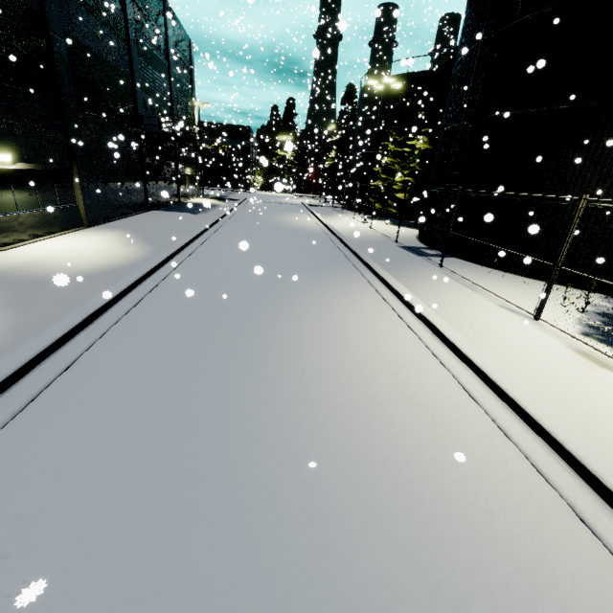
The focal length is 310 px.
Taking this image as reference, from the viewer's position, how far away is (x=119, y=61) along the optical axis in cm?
1767

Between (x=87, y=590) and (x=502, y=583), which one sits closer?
(x=87, y=590)

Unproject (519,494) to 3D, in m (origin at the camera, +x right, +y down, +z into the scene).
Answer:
(2.40, 2.12, 3.45)

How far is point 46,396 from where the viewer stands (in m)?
4.30

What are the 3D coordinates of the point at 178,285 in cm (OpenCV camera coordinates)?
(-367, -59, 880)

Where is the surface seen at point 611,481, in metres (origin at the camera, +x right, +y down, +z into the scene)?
(3.35, 1.92, 3.37)

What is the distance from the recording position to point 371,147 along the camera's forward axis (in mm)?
31094

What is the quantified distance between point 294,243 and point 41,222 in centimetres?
1055

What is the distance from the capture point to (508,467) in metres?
3.76

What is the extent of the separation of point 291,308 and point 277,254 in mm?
6009

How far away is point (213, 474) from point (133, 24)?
26.4 metres

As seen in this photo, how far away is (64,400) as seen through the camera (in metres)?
4.25

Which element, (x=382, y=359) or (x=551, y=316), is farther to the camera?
(x=551, y=316)

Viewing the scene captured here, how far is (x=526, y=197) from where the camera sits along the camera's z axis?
1202 centimetres

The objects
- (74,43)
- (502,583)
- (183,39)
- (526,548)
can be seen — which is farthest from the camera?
(183,39)

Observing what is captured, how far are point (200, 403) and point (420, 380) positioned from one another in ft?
12.0

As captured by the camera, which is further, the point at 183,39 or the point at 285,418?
the point at 183,39

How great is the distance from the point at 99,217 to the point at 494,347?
61.2 feet

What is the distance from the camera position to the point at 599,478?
135 inches

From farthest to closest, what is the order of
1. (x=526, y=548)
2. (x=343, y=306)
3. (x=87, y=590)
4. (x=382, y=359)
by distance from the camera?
(x=343, y=306), (x=382, y=359), (x=526, y=548), (x=87, y=590)

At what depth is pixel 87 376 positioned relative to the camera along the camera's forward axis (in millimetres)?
4770

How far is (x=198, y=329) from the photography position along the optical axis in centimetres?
649

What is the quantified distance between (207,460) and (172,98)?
3182 cm
